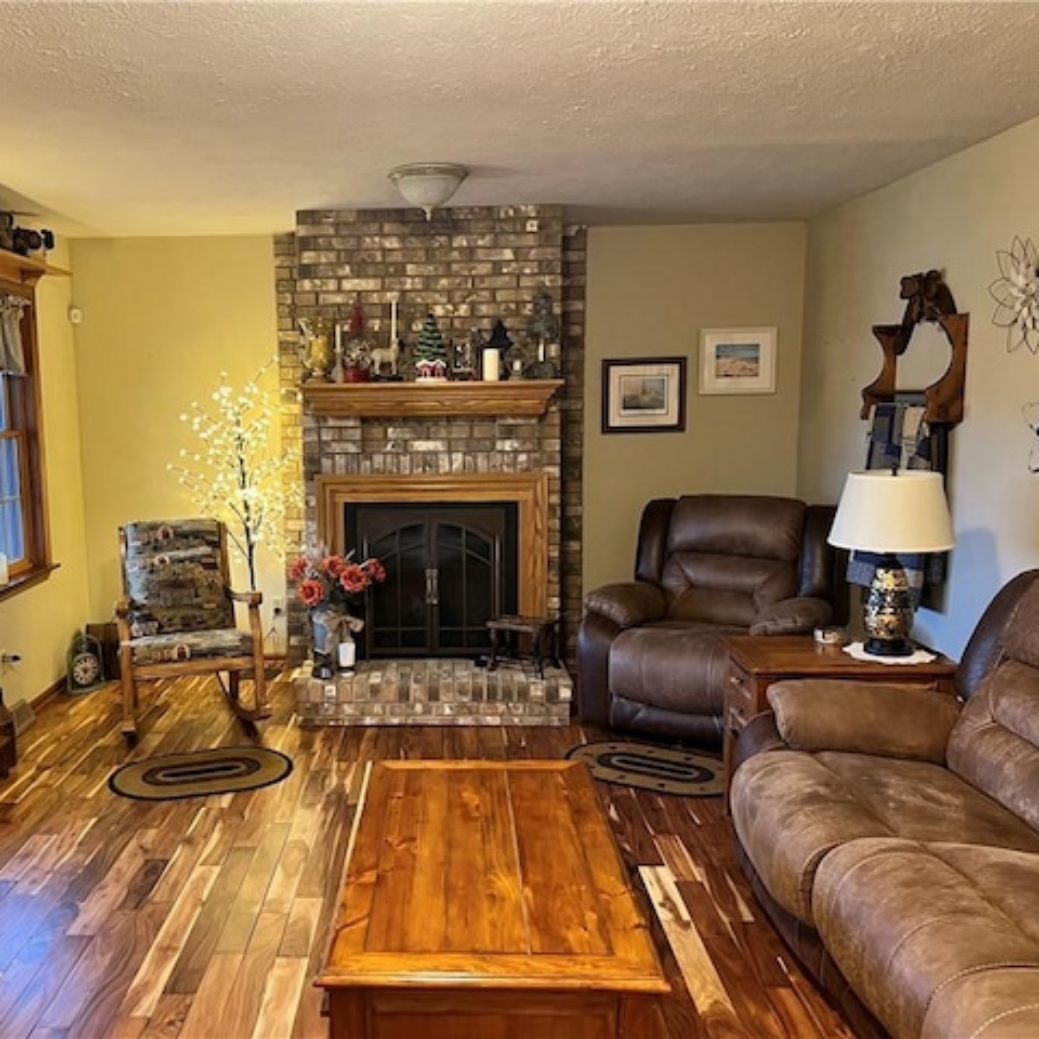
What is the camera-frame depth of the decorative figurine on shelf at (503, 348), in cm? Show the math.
Edge pixels: (501, 318), (499, 379)
Actual size across the line of sight ≈ 30.2 cm
Size in the image = √((501 - 499)² + (379 - 318)²) = 61 px
Focal length ≈ 1000 px
Distance from the camera = focal length · actual size / size in the image = 1000 · 30.2 / 61 = 495.1 cm
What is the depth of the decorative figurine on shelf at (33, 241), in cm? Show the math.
Edge pixels: (11, 241), (54, 241)
Actual size across the line of sight ≈ 20.5 cm
Size in the image = 54 - 11 = 43 px
Distance from the camera = focal length · actual size / size in the image = 1000 · 20.5 / 43 = 476.7 cm
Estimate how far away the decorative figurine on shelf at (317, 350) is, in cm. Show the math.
Edge pixels: (306, 318), (309, 380)
Actual size across the line of sight ≈ 30.7 cm
Size in the image = √((309 - 306)² + (380 - 318)²) = 62 px
Distance from the camera = focal length · actual size / size in the image = 1000 · 30.7 / 62 = 495.2 cm
